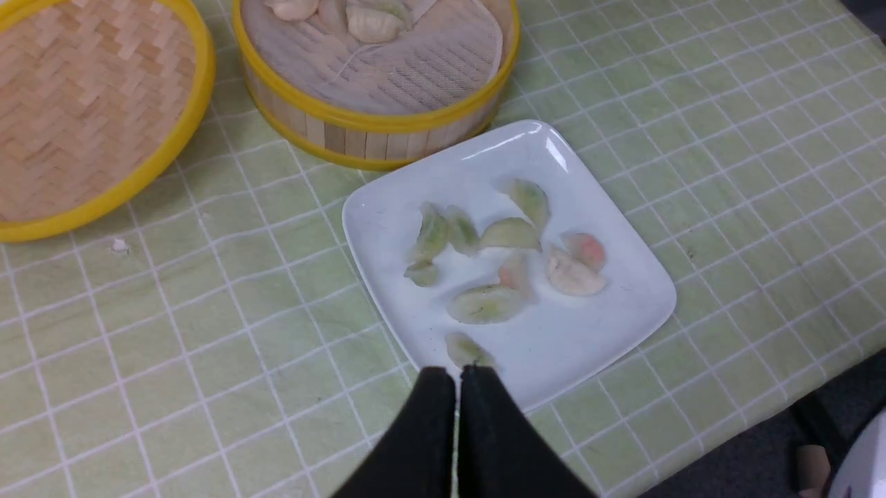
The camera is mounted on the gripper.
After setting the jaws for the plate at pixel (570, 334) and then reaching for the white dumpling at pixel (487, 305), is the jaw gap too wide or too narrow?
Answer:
Too wide
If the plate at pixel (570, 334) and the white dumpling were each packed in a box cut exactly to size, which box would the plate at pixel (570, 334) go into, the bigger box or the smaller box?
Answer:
The bigger box
